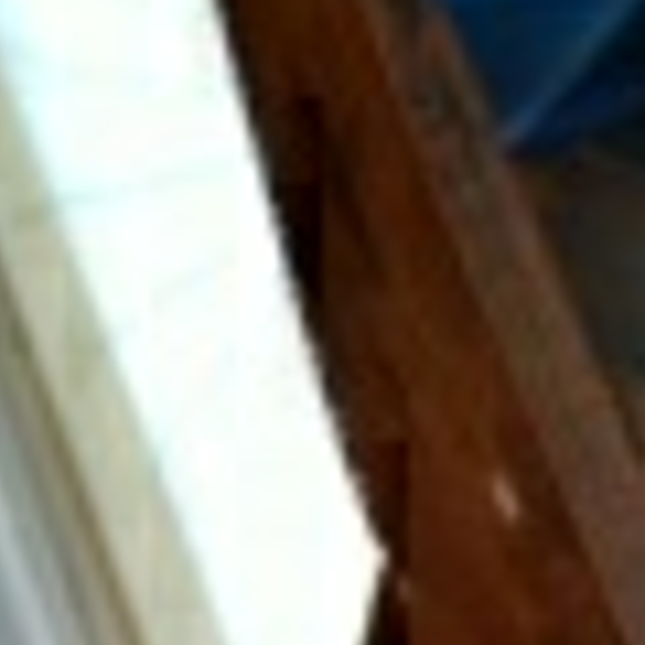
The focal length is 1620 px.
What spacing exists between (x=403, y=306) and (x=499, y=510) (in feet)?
0.133

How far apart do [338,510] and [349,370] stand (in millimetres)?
152

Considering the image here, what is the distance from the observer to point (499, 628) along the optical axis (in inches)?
11.30

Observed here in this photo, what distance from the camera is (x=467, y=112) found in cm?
25.1

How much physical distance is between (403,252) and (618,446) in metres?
0.055

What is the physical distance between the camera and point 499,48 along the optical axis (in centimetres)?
34.2

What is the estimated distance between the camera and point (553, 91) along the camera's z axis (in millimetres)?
380

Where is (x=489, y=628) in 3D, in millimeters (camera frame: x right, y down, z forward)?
(30, 56, 293)

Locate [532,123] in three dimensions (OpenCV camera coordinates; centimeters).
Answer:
(4.9, -4.7, 39.3)

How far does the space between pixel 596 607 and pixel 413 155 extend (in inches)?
2.90

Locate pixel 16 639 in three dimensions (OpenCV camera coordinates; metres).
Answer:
(-0.013, 0.014, 0.070)

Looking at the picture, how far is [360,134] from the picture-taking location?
10.84 inches

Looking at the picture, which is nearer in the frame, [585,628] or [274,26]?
[585,628]

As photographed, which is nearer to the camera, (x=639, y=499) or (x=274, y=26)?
(x=639, y=499)

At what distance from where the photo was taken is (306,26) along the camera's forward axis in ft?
0.939

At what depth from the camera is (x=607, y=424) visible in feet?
0.775

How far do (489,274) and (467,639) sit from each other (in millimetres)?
97

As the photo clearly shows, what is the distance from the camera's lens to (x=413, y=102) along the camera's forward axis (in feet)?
0.826

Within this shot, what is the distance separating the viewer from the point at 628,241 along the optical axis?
405 mm
